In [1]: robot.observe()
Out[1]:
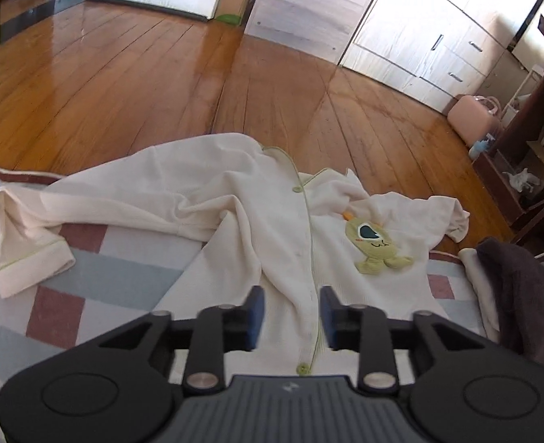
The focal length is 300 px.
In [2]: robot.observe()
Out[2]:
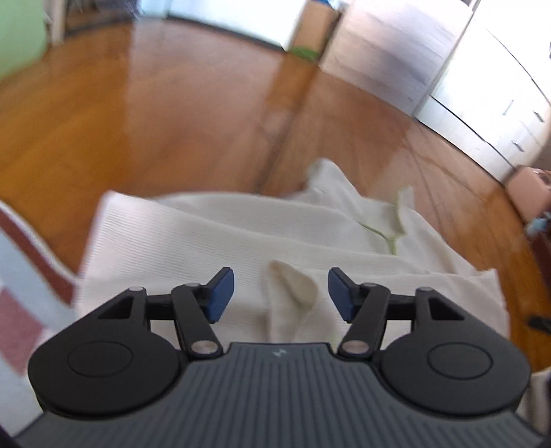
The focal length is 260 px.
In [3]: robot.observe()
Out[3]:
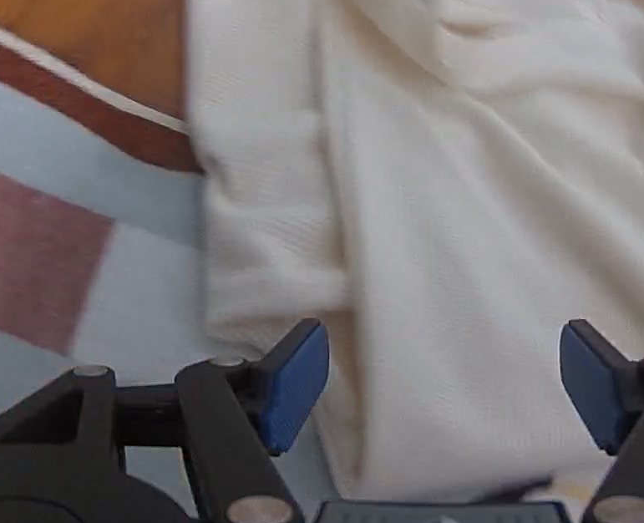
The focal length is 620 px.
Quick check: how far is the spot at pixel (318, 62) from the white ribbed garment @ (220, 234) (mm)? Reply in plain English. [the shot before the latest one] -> I'd say 992 mm.
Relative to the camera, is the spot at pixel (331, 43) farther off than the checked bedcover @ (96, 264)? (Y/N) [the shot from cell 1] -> Y
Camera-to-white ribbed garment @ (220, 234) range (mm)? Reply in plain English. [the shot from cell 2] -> That's 223 mm.
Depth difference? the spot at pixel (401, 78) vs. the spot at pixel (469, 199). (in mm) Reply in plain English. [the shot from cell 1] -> By about 398 mm.
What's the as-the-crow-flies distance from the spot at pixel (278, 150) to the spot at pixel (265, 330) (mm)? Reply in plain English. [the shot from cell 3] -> About 78 mm apart.
